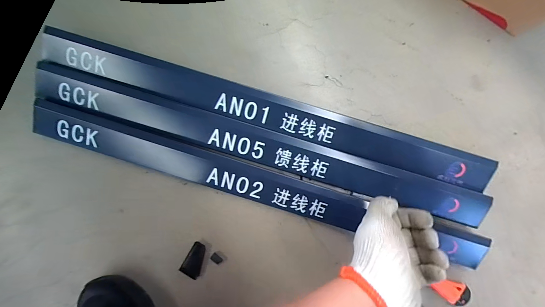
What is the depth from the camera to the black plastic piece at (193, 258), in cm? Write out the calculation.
Edge pixels: (204, 244), (186, 275)
Actual span across the line of sight ≈ 6.2 cm
Span in the image = √((204 - 186)² + (275 - 244)²) = 36 px
Focal length ≈ 270 px
Depth = focal length · actual span / span in the image = 270 · 6.2 / 36 = 46.5 cm
